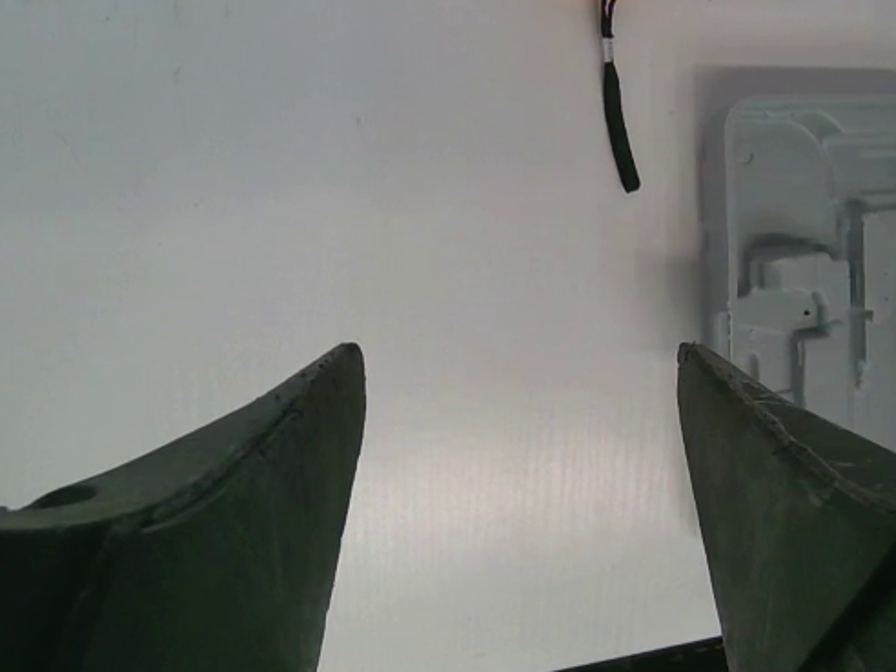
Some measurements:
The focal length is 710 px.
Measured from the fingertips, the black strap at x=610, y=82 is 6.2 inches away.
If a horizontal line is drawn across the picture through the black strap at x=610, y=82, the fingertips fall below it.
